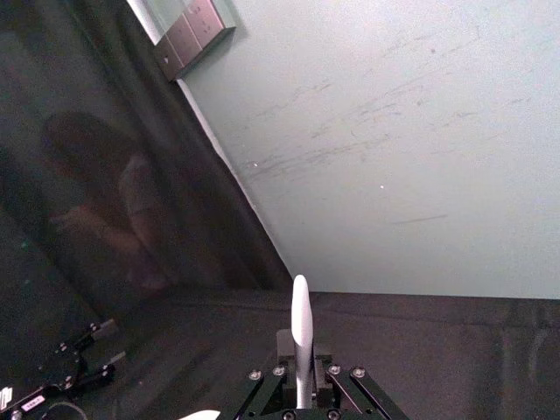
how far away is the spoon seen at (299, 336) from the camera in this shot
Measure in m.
0.147

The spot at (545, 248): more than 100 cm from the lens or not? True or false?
False.

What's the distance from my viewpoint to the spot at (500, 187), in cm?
59.8

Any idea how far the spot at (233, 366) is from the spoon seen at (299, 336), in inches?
14.7

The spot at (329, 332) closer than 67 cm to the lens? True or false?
True.

